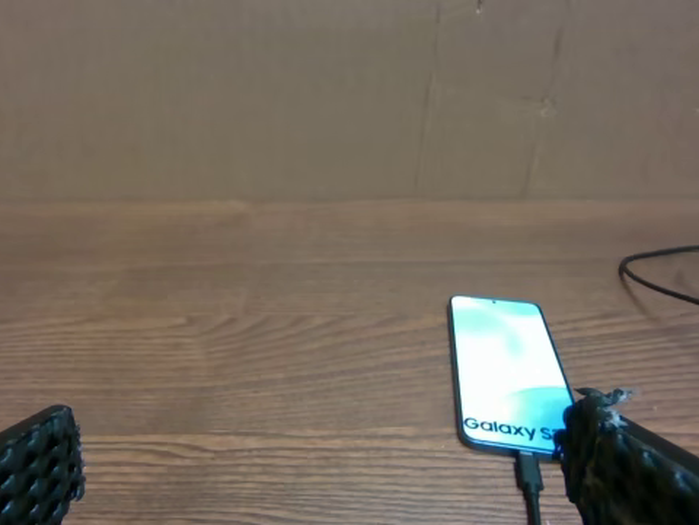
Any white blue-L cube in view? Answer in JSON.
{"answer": false}
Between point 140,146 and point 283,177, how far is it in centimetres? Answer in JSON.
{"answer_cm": 18.1}
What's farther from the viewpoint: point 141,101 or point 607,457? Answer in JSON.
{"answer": "point 141,101"}
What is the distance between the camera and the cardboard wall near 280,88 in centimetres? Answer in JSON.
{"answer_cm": 55.5}
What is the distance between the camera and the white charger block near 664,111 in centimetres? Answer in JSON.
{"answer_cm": null}
